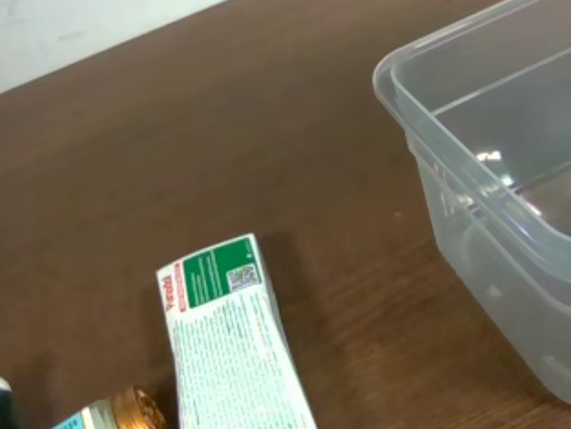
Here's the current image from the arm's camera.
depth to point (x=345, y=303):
27.7 cm
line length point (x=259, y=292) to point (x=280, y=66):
24.8 cm
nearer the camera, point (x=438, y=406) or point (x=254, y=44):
point (x=438, y=406)
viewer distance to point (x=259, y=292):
25.6 cm
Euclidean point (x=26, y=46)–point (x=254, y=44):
22.3 cm
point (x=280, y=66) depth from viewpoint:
45.6 cm
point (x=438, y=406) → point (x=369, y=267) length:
8.0 cm
